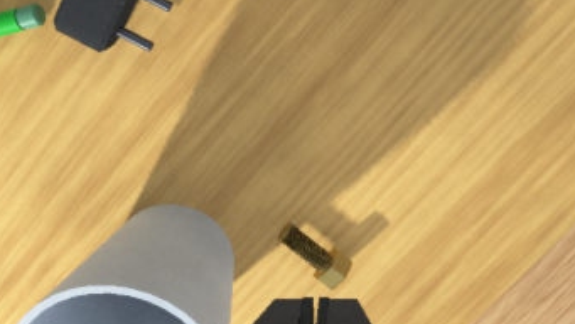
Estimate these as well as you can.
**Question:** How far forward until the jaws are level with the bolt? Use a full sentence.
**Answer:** Only counting the approach direction, the bolt is forward of the fingertip plane by 0.168 meters.

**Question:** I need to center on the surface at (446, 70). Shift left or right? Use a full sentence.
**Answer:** Compared with the jaws, the surface at (446, 70) is off to the right.

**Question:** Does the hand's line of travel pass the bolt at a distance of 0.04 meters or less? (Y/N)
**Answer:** N.

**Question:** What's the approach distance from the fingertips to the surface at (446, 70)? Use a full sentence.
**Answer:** For the fingertips to be even with the surface at (446, 70), the arm must advance 0.179 meters.

